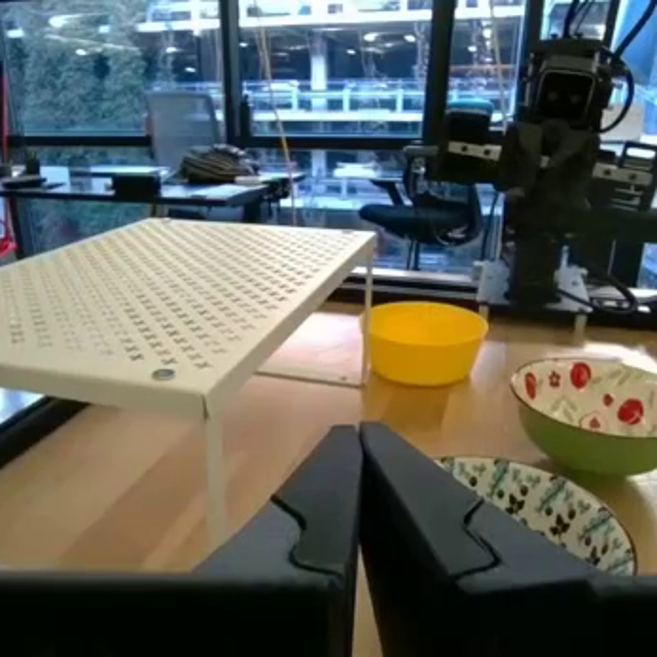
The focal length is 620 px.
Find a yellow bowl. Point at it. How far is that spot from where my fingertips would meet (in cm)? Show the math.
Where the fingertips would meet: pixel (359, 455), depth ≈ 11.0 cm
Yellow bowl: pixel (438, 356), depth ≈ 53.8 cm
Ahead = object depth - fingertip depth = 53.8 - 11.0 = 42.8 cm
Right of the fingertips ≈ 10.9 cm
Down from the fingertips ≈ -1.1 cm
Straight-line distance = sqrt(ahead^2 + right^2 + down^2) = sqrt(42.8^2 + 10.9^2 + (-1.1)^2) = 44.2 cm
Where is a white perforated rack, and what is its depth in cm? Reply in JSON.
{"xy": [135, 320], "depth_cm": 30.9}
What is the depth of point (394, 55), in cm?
316.3
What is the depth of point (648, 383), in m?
0.453
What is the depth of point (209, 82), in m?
3.400
